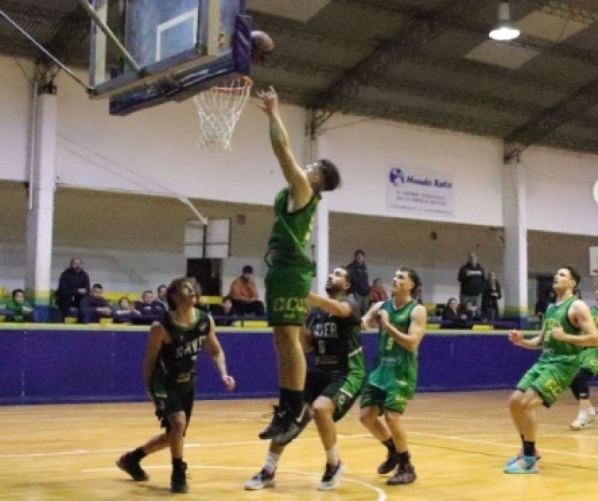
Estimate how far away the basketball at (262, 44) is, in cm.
637.9
